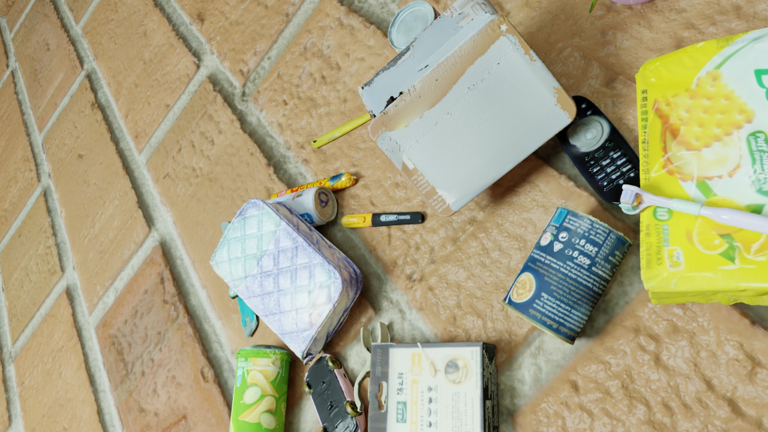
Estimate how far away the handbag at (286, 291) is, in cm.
70.5
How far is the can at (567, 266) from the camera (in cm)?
51.6
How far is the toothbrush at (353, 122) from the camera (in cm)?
77.1
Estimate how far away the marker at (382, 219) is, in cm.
70.3
